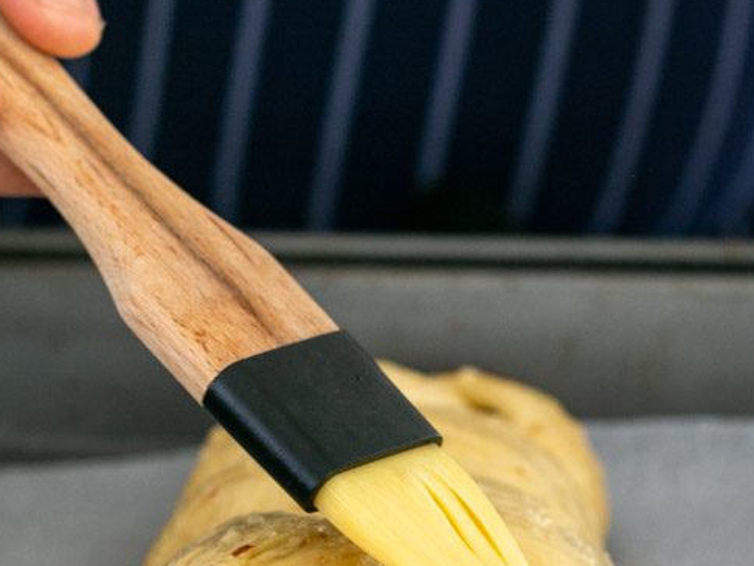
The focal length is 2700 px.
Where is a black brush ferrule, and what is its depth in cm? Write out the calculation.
Location: (314, 411)
Edge pixels: (202, 399), (428, 424)
Size in the image = sqrt((428 - 202)^2 + (424 - 399)^2) = 227 px
True size ≈ 4.3 cm
Distance from the camera = focal length * true size / size in the image = 2700 * 4.3 / 227 = 51.1 cm
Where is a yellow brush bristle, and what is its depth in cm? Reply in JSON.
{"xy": [430, 528], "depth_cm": 50.5}
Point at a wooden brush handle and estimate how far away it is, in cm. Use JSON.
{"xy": [96, 174], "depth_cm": 55.4}
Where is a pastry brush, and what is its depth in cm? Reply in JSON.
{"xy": [214, 296], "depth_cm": 53.5}
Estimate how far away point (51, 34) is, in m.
0.578
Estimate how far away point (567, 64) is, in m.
0.709
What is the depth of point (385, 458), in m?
0.510
